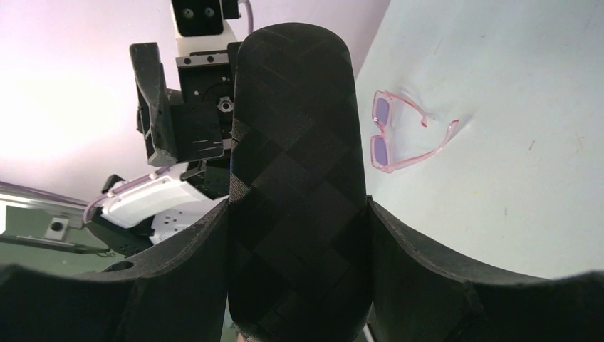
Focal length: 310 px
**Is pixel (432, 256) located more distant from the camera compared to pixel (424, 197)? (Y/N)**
N

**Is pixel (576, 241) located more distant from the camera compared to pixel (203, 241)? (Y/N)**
Y

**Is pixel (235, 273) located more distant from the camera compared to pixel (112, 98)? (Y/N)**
N

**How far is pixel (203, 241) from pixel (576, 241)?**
29.5 centimetres

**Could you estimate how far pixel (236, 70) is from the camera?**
14.7 centimetres

